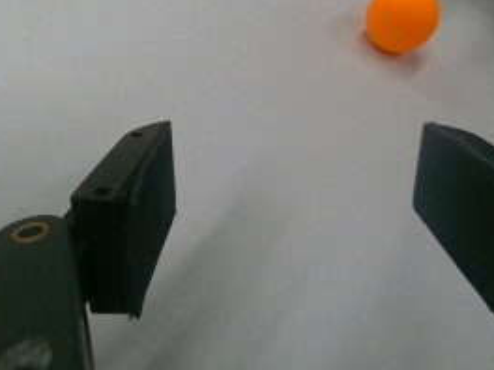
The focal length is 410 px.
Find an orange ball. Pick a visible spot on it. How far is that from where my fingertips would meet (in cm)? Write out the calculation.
Where the fingertips would meet: at (290, 153), depth ≈ 11.2 cm
Orange ball: at (401, 19), depth ≈ 21.8 cm
Ahead = object depth − fingertip depth = 21.8 − 11.2 = 10.6 cm
Right of the fingertips ≈ 6.9 cm
Down from the fingertips ≈ -7.0 cm
Straight-line distance = √(ahead² + right² + down²) = √(10.6² + 6.9² + (-7.0)²) = 14.5 cm
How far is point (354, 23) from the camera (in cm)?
25.6
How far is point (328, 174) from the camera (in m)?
0.17
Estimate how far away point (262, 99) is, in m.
0.19
